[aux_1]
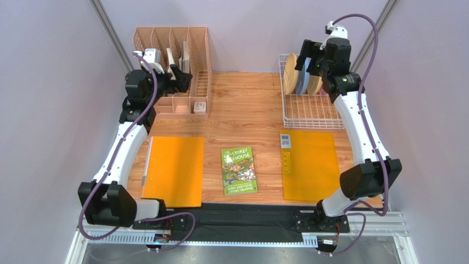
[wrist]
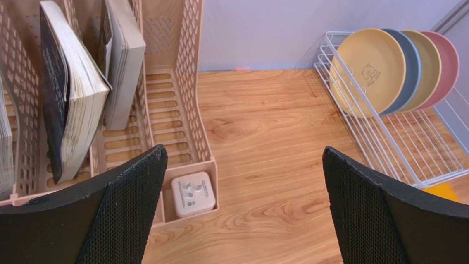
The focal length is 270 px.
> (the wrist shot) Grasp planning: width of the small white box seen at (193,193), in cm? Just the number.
5.8
